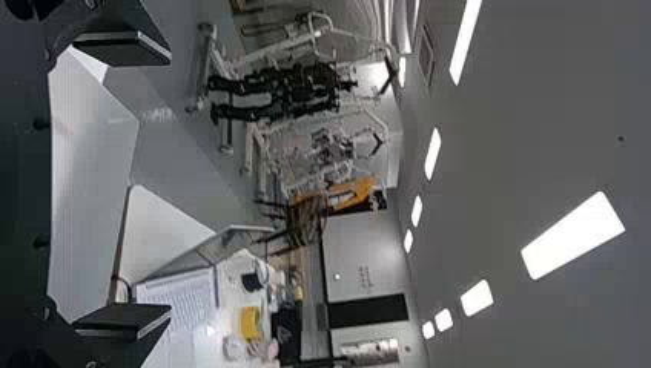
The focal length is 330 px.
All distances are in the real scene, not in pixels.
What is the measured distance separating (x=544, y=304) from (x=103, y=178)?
3401 millimetres

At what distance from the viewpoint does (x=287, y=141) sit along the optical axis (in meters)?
4.634

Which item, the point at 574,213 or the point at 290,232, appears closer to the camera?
the point at 574,213

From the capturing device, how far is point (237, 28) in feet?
14.047

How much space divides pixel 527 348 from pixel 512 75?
2596mm

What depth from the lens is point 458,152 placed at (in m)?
4.260

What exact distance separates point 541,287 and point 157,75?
11.358 ft

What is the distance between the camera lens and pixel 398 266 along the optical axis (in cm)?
747.7

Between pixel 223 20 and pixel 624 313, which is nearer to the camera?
pixel 624 313

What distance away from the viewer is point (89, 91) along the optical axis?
0.412 metres

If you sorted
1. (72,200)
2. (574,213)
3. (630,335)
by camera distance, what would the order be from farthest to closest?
(574,213), (630,335), (72,200)

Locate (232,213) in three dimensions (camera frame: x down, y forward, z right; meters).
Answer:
(0.305, 3.248, -0.949)

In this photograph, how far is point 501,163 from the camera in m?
3.279

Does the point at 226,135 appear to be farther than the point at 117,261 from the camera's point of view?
Yes

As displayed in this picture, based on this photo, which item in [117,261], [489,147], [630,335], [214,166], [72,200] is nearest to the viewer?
[72,200]

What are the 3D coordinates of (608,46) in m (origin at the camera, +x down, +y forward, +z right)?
(-0.779, 1.891, 1.593)

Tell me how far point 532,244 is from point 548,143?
91.7 cm

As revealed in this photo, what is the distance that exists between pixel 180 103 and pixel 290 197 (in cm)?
358.1

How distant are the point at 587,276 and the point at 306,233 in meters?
2.687

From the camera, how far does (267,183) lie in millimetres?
4546

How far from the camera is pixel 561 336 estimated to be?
265.9 centimetres

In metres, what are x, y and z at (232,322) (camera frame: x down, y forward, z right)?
(0.483, 1.142, -0.335)

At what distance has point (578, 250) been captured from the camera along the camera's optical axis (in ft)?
7.586
